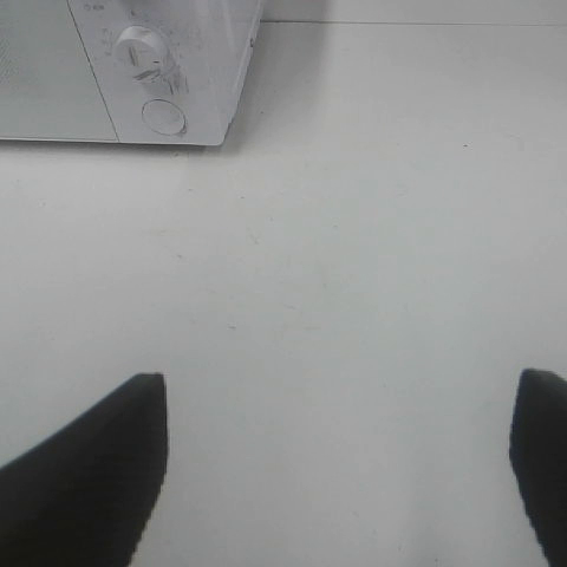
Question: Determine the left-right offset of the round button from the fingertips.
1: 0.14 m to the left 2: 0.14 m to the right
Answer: 1

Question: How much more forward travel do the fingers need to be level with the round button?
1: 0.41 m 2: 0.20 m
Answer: 1

